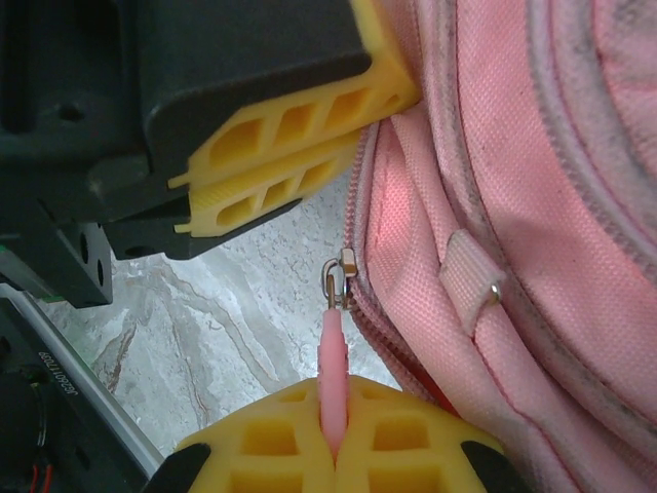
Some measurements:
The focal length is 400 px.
The surface at (171,433) to the surface at (158,166), how far? 188 millimetres
What depth does the camera see the surface at (171,433) at? 205 millimetres
Estimate the distance between the camera and the surface at (158,166). 62 millimetres
